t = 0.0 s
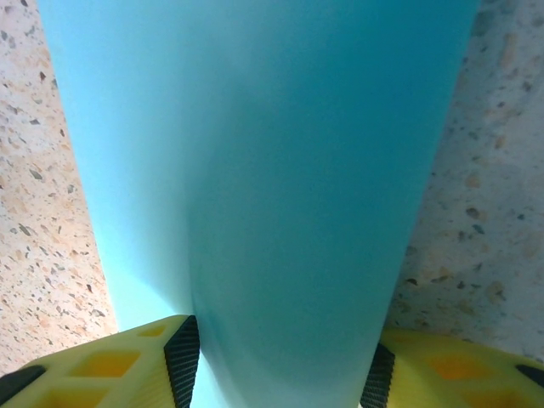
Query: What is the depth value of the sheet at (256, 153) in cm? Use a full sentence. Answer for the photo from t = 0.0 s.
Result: The picture puts the sheet at (256, 153) at a depth of 7.1 centimetres.
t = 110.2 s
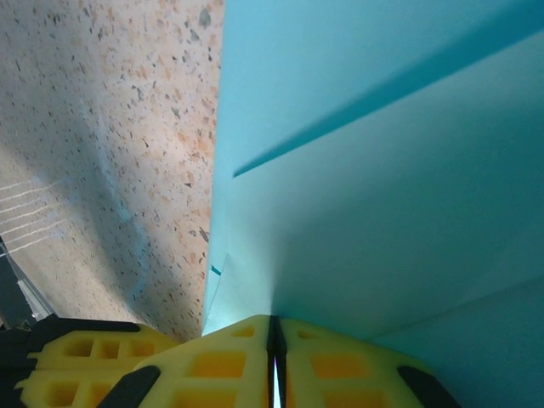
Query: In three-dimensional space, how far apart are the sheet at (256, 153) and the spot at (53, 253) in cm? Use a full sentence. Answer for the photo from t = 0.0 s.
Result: The distance from the sheet at (256, 153) to the spot at (53, 253) is 8.9 centimetres.
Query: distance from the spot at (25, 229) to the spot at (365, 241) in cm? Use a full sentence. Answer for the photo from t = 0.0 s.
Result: The estimated distance from the spot at (365, 241) to the spot at (25, 229) is 11.3 centimetres.
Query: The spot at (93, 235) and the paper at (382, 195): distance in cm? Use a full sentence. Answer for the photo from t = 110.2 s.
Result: The spot at (93, 235) and the paper at (382, 195) are 17.1 centimetres apart.
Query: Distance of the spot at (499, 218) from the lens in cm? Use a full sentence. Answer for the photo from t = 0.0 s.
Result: The spot at (499, 218) lies at roughly 6.3 centimetres from the camera.
